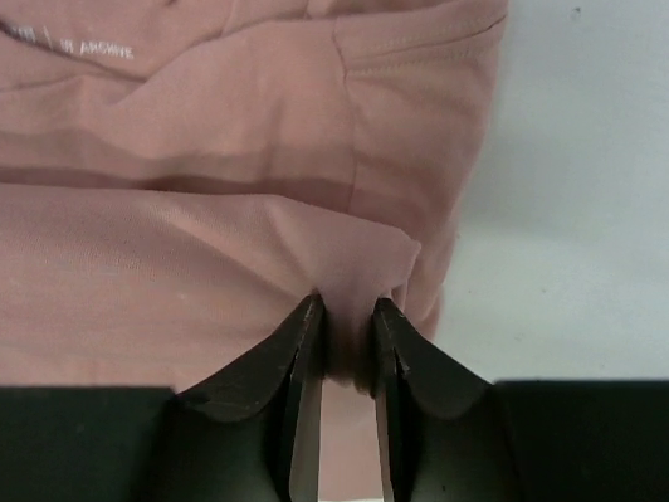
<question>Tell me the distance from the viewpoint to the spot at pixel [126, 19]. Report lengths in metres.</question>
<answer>roughly 0.168 m</answer>
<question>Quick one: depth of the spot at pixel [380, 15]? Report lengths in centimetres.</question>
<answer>roughly 15.8 cm</answer>
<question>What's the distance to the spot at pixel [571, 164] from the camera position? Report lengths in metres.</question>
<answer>roughly 0.177 m</answer>
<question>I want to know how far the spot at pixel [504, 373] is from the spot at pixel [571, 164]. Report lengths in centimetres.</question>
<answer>roughly 9.8 cm</answer>
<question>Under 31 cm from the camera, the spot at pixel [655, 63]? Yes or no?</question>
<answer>yes</answer>
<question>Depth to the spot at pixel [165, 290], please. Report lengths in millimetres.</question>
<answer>roughly 152 mm</answer>
